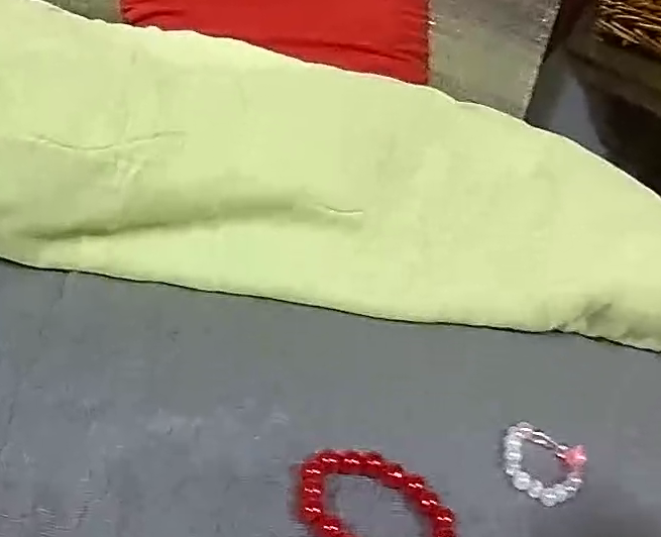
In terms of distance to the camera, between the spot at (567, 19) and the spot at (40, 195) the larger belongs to the spot at (567, 19).
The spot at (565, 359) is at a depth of 14.6 inches.
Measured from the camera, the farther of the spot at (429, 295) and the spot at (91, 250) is the spot at (429, 295).
